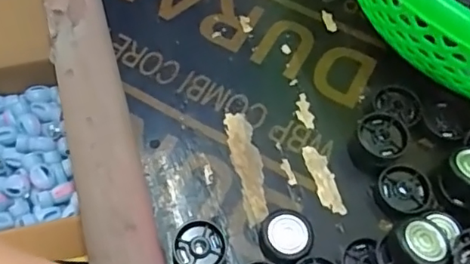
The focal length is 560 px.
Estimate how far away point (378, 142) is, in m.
0.27
